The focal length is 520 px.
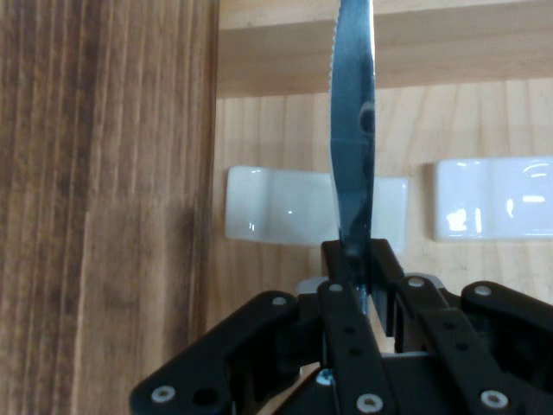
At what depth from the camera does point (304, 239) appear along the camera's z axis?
29.4 cm

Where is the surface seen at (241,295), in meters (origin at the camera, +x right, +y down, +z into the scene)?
(-0.021, 0.052, 0.304)

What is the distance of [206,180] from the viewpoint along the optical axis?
0.221 meters

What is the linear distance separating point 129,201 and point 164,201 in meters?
0.016

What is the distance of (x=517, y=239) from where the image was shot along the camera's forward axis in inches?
10.77

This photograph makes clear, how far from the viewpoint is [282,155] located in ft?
1.029

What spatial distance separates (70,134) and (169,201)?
0.056 meters

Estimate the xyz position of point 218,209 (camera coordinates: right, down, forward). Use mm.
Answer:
(-35, 2, 313)

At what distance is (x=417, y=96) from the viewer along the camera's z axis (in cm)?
30.5

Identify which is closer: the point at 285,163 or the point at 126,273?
the point at 126,273

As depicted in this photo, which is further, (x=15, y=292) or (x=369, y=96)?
(x=15, y=292)

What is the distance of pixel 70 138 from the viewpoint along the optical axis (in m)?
0.228

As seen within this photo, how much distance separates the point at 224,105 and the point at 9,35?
124 mm

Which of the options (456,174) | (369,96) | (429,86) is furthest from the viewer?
(429,86)

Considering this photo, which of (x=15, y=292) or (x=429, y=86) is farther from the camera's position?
(x=429, y=86)

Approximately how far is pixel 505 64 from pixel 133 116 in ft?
0.621

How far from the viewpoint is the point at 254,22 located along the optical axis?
0.768 feet

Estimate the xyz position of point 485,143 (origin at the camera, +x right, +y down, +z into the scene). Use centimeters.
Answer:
(11.6, -3.6, 29.4)

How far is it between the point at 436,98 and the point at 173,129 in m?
0.162

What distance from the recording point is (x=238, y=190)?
0.304m

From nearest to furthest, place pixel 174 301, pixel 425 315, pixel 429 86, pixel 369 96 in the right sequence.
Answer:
pixel 425 315 < pixel 369 96 < pixel 174 301 < pixel 429 86

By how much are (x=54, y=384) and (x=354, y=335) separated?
5.87 inches

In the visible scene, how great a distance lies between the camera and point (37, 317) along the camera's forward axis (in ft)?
0.715
